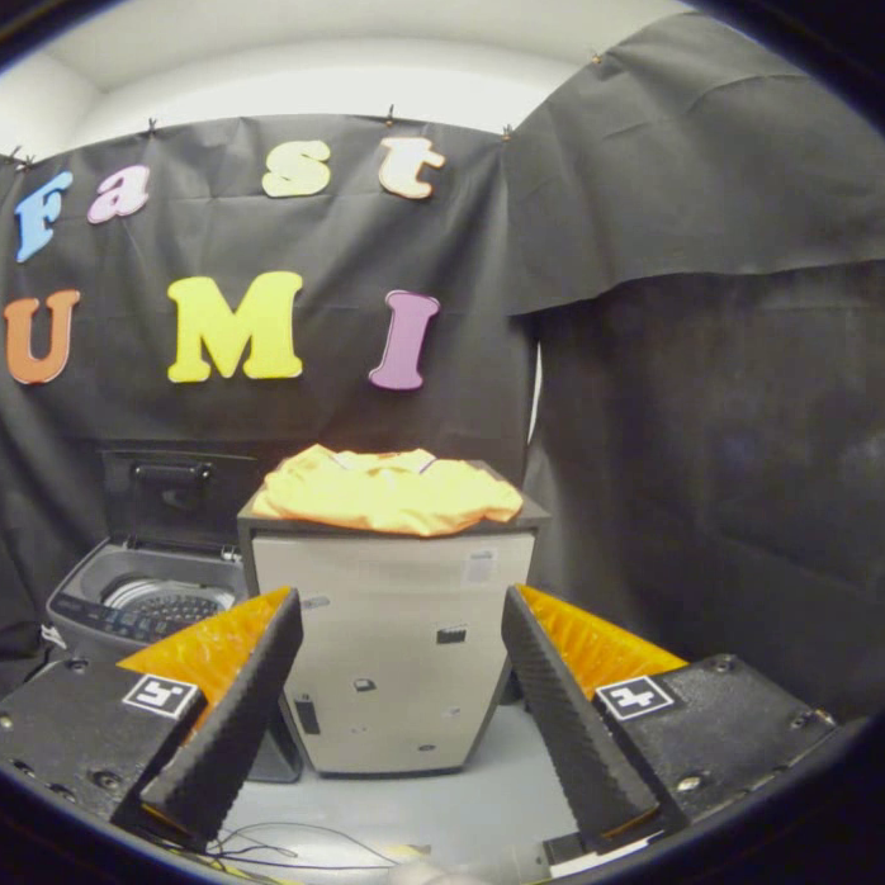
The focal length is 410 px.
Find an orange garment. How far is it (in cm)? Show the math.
Location: (413, 493)
Edge pixels: (265, 476), (521, 503)
Apparent span = √((521 − 265)² + (503 − 476)²) = 257 px
True span ≈ 31.9 cm
Depth = focal length × true span ÷ apparent span = 410 × 31.9 ÷ 257 = 50.9 cm
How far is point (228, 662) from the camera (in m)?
0.09
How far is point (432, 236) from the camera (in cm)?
98.9
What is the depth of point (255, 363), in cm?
95.9
